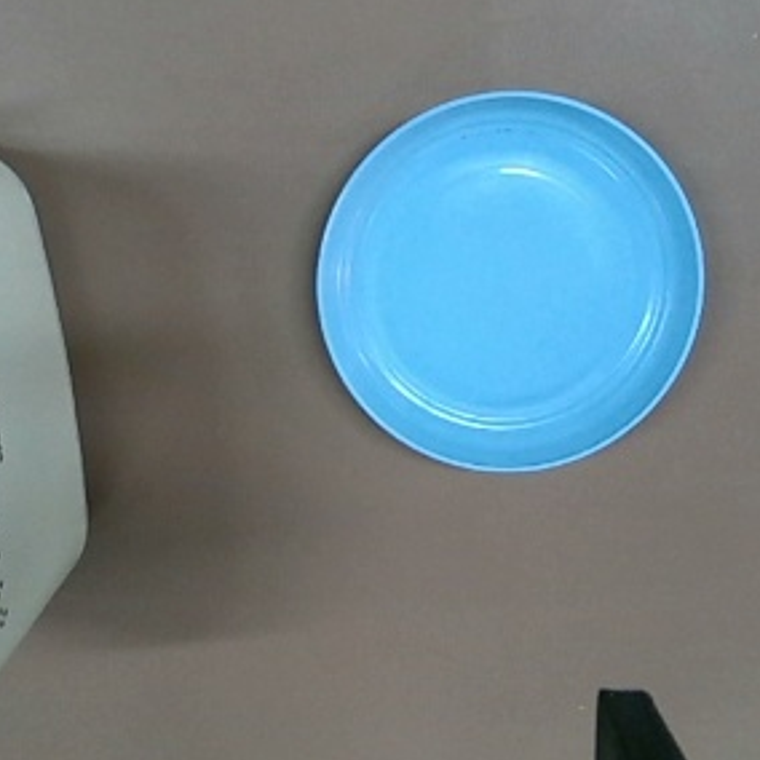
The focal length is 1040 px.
width check, the blue plate at pixel (509, 263) vs 100 mm: is it wider
Answer yes or no.

yes

Estimate the distance from the camera to the blue plate at pixel (509, 263). A rough figure will do. Answer in a sentence.

From the look of it, the blue plate at pixel (509, 263) is 546 mm from the camera.

